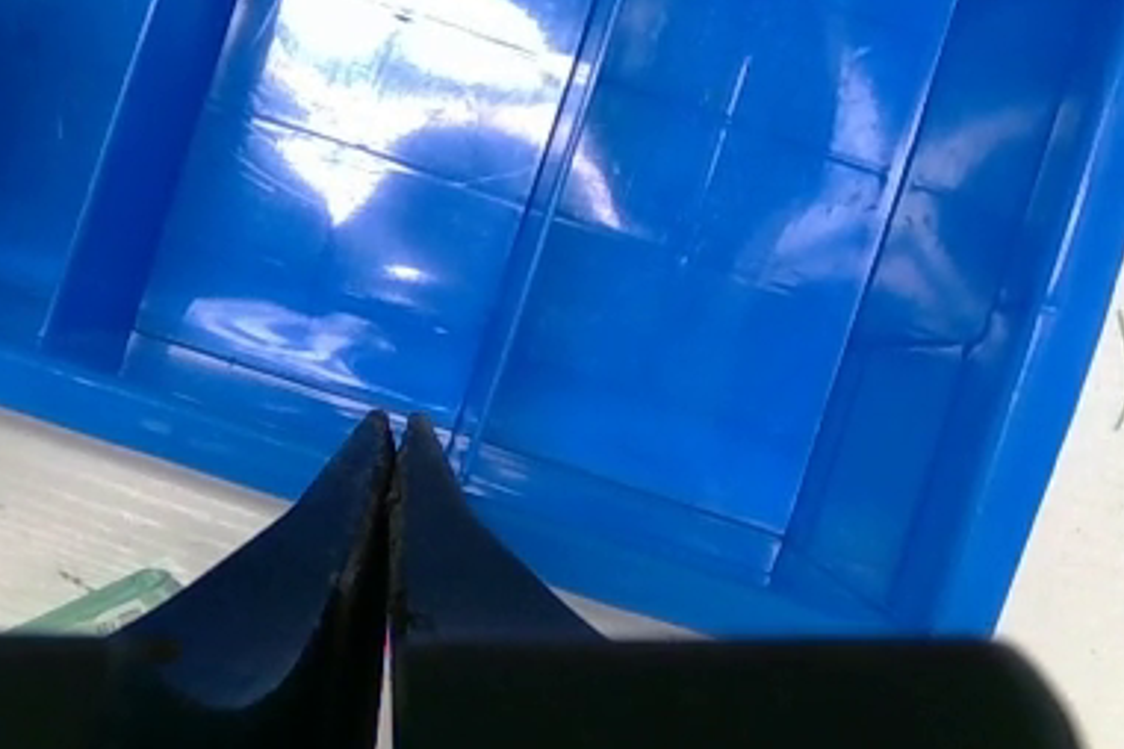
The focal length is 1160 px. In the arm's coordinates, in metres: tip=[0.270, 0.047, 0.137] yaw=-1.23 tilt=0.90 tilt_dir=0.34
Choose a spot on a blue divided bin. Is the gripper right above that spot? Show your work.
Blue divided bin: at (597, 25)
Going straight down, the gripper lands at: (417, 388)
Offset right in the image ≈ 0.040 m
Offset up in the image ≈ 0.081 m
Image right, in the arm's axes = (cos(yaw), sin(yaw)) = (cos(-1.23), sin(-1.23)) = (0.334, -0.942)
Image up, in the arm's axes = (-sin(yaw), cos(yaw)) = (0.942, 0.334)
Move = offset right × image right + offset up × image up = 0.040 × (0.334, -0.942) + 0.081 × (0.942, 0.334) = (0.090, -0.011) m
New position = tip + move = (0.270, 0.047) + (0.090, -0.011) = (0.360, 0.036) m
Length of the move = √(0.090² + (-0.011)²) = 0.091 m
Lined up (within 0.02 m)? 0.091 ≥ 0.02, so no
